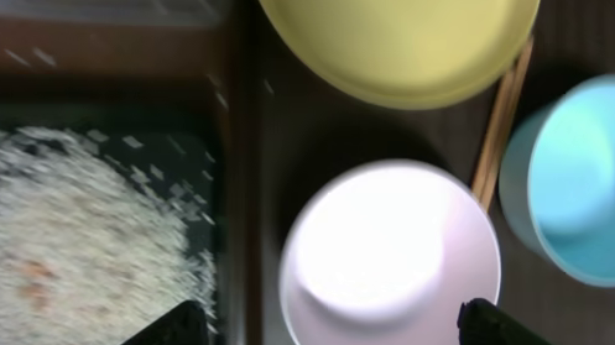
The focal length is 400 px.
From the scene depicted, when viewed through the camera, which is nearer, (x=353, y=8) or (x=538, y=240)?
(x=538, y=240)

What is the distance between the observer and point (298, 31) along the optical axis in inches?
9.28

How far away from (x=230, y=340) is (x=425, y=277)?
125 millimetres

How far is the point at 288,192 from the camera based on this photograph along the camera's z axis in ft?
0.789

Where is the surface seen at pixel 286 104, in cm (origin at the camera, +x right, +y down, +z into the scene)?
(-1.2, -4.0, 24.0)

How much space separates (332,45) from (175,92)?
0.096m

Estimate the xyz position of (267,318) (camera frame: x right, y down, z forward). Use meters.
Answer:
(-0.023, 0.087, 0.239)

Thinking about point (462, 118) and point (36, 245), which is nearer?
point (36, 245)

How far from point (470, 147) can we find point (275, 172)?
130mm

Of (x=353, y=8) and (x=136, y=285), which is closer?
(x=136, y=285)

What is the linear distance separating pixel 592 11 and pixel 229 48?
0.839 feet

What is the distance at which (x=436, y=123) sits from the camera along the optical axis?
10.09 inches

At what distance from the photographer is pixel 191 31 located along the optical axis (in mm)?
232

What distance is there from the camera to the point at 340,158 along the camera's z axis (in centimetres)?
24.6

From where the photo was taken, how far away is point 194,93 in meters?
0.233

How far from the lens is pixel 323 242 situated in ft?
0.797

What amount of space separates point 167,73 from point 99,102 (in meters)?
0.039

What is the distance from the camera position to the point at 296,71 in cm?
24.1

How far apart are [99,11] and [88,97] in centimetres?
4.6

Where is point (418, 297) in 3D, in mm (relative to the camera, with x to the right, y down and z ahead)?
(71, 80, 251)

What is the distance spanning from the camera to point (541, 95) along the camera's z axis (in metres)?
0.269
